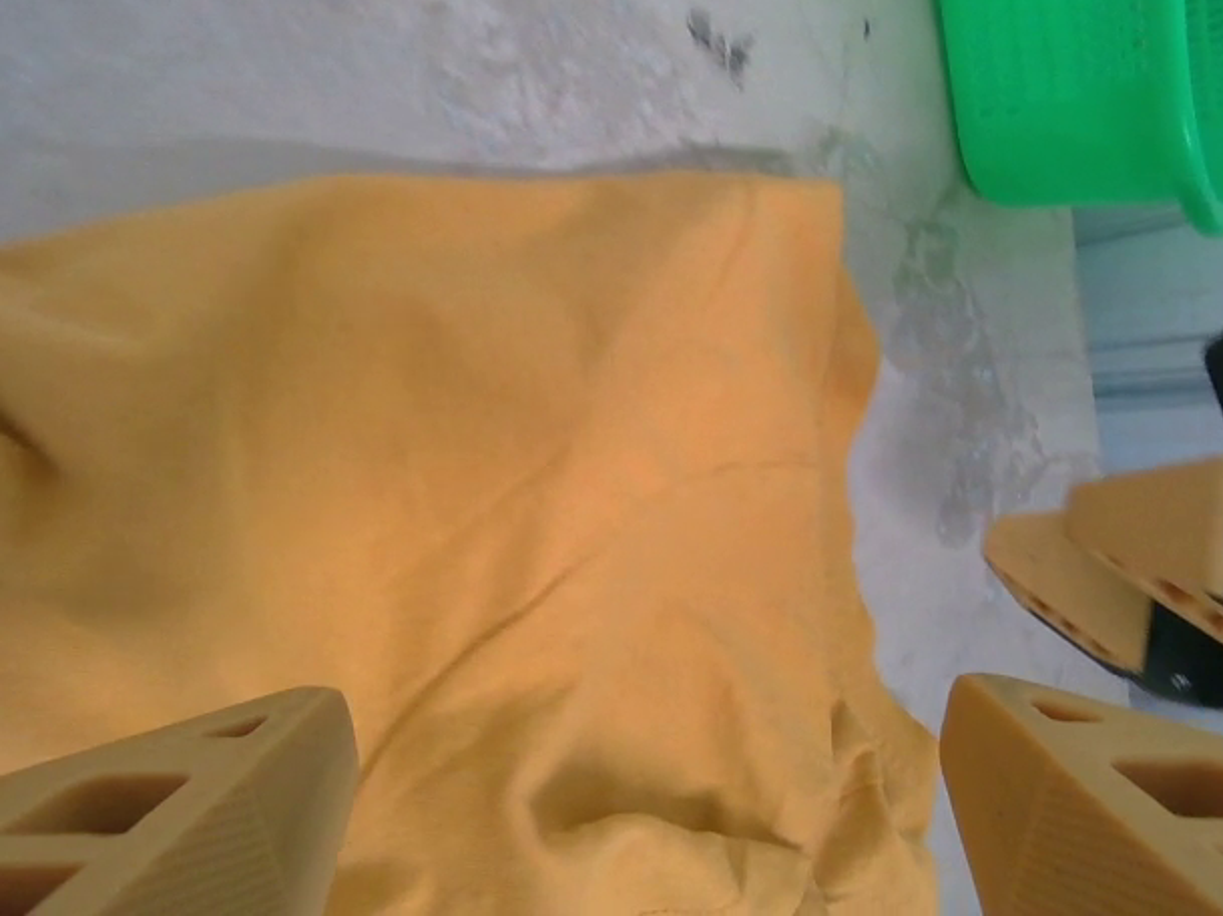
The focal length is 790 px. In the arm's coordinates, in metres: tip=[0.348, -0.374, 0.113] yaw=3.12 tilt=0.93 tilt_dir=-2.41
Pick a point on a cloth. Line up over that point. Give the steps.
Cloth: at (503, 515)
Spot straight below the gripper: (368, 645)
Offset right in the image ~ 0.021 m
Offset up in the image ~ 0.024 m
Image right, in the arm's axes = (cos(yaw), sin(yaw)) = (cos(3.12), sin(3.12)) = (-1.000, 0.022)
Image up, in the arm's axes = (-sin(yaw), cos(yaw)) = (-0.022, -1.000)
Move = offset right * image right + offset up * image up = 0.021 * (-1.000, 0.022) + 0.024 * (-0.022, -1.000) = (-0.022, -0.024) m
New position = tip + move = (0.348, -0.374) + (-0.022, -0.024) = (0.326, -0.398) m
Distance to move = sqrt((-0.022)**2 + (-0.024)**2) = 0.033 m
Lined up to begin with (within 0.02 m)? 0.033 >= 0.02, so no
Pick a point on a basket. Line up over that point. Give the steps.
Basket: at (1085, 73)
Spot straight below the gripper: (368, 645)
Offset right in the image ~ 0.254 m
Offset up in the image ~ 0.200 m
Image right, in the arm's axes = (cos(yaw), sin(yaw)) = (cos(3.12), sin(3.12)) = (-1.000, 0.022)
Image up, in the arm's axes = (-sin(yaw), cos(yaw)) = (-0.022, -1.000)
Move = offset right * image right + offset up * image up = 0.254 * (-1.000, 0.022) + 0.200 * (-0.022, -1.000) = (-0.258, -0.194) m
New position = tip + move = (0.348, -0.374) + (-0.258, -0.194) = (0.090, -0.568) m
Distance to move = sqrt((-0.258)**2 + (-0.194)**2) = 0.323 m
Lined up to begin with (within 0.02 m)? 0.323 >= 0.02, so no
